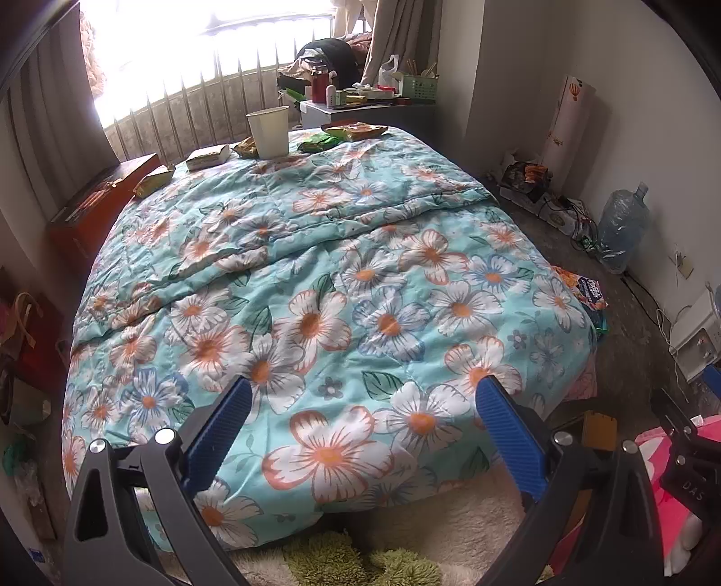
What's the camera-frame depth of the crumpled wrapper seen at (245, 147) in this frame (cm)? 40.6
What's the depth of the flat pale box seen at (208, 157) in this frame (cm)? 39.3
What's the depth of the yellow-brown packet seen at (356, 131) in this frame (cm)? 43.8
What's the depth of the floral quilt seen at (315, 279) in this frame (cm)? 24.9
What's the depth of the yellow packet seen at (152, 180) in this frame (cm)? 36.3
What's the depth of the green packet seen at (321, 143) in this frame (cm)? 41.4
